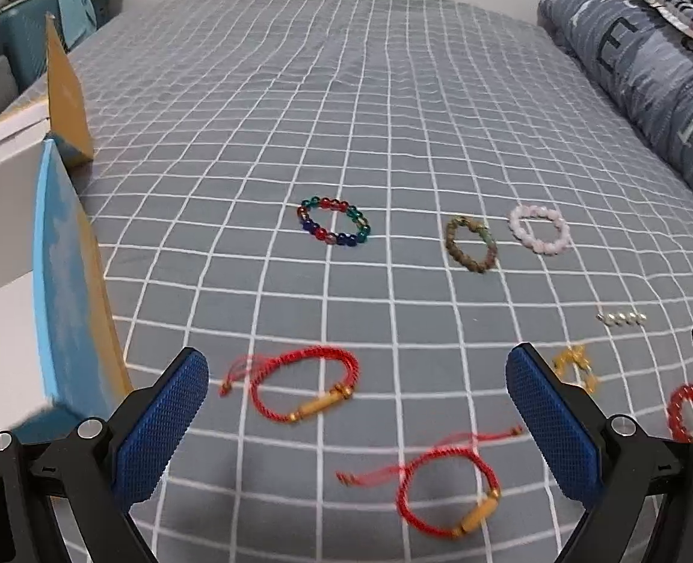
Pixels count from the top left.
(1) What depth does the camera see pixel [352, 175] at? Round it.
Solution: 0.38 m
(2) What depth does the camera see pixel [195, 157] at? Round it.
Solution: 0.39 m
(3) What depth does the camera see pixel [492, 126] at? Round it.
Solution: 0.50 m
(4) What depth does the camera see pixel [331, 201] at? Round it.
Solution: 0.35 m
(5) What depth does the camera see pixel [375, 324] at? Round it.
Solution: 0.27 m
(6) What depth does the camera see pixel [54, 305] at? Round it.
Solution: 0.14 m
